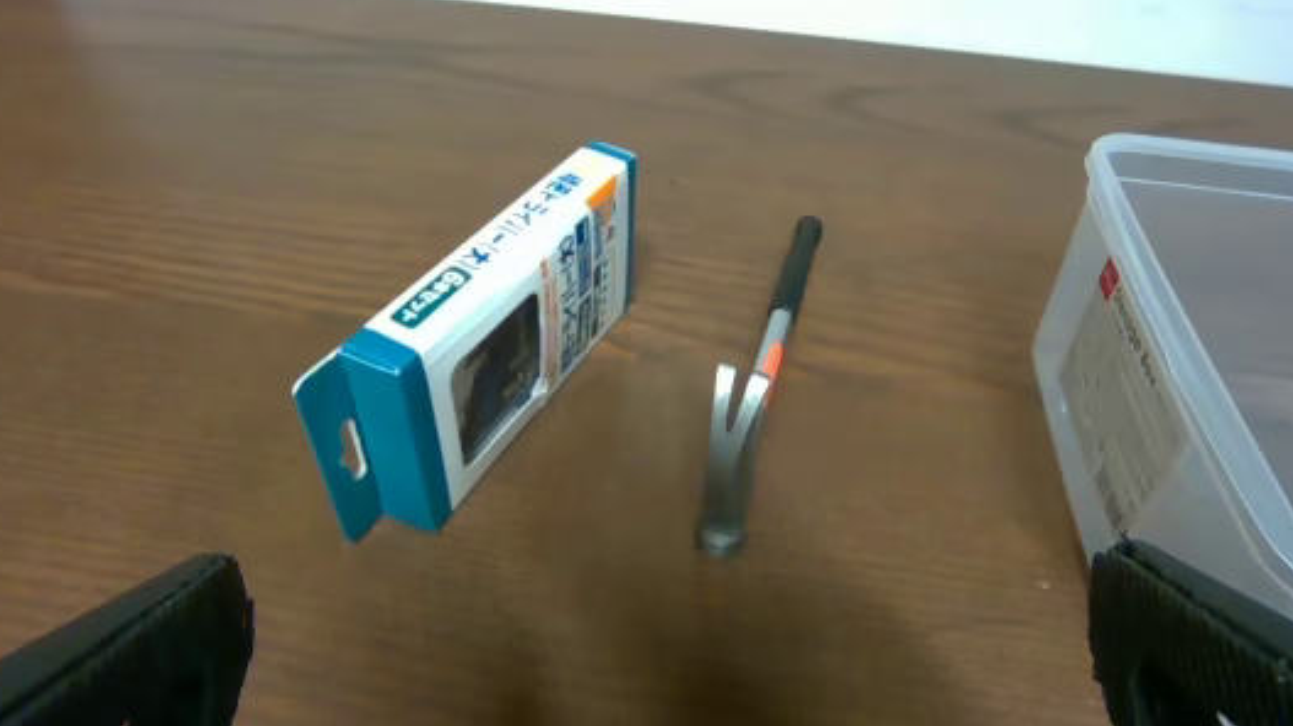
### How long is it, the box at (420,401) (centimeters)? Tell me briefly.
Based on the photo, the length of the box at (420,401) is estimated at 14.6 cm.

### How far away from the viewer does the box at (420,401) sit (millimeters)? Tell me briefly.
The box at (420,401) has a depth from the camera of 226 mm.

